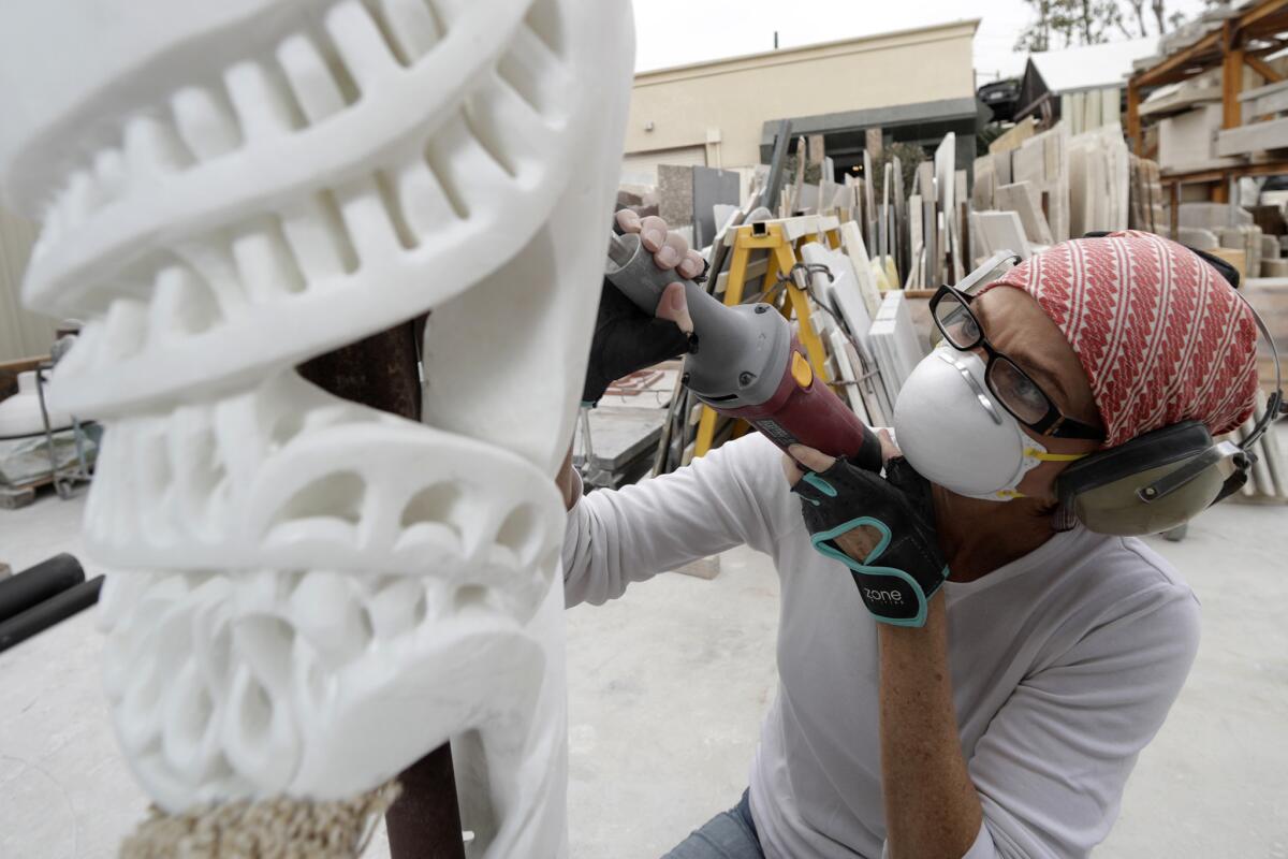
Relative to the camera, the angle grinder near x=748, y=362 sits at a depth of 64 cm.
Between the surface at x=265, y=326 and the red patterned bandana near x=1147, y=331, the object deeper in the scene is the red patterned bandana near x=1147, y=331.
In this image, the depth of the white dust mask near x=964, y=430 is roughly 67 cm.
Subtracting the depth of the surface at x=411, y=536 from that of the surface at x=664, y=322 gives 23 cm.
